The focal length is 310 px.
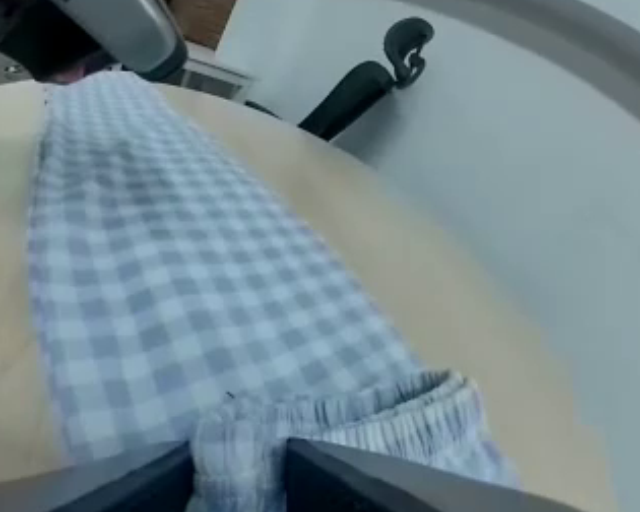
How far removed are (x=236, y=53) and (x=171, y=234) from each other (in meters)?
1.81

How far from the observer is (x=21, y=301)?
0.10 m

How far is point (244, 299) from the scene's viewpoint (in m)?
0.17

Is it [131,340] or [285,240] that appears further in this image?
[285,240]

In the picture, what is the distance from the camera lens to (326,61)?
4.504ft

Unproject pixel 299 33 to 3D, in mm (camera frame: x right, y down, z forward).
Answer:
(-53, -1163, 1469)

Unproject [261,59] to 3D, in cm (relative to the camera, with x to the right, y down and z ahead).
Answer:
(-27.2, -107.4, 154.0)

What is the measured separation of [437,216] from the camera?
1090mm

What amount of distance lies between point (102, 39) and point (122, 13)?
1.4cm

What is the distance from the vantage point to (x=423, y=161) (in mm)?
1121

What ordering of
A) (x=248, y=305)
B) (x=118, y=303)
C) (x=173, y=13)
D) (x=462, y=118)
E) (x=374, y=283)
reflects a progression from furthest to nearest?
(x=173, y=13)
(x=462, y=118)
(x=374, y=283)
(x=248, y=305)
(x=118, y=303)

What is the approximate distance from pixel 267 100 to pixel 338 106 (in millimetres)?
951

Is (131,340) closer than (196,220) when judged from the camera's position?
Yes

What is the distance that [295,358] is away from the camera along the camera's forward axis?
156 mm

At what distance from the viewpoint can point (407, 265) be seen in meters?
0.38

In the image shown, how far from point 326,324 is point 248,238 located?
86mm

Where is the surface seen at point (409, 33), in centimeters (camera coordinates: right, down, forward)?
(28.6, -64.3, 83.0)

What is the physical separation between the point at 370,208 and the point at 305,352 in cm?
36.1

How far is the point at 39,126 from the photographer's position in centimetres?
20.8

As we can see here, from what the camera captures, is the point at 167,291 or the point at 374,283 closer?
the point at 167,291

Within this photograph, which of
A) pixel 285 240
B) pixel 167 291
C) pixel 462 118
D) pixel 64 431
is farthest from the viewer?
pixel 462 118

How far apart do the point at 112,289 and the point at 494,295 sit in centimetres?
58.4

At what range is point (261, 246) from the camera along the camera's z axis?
0.23 meters
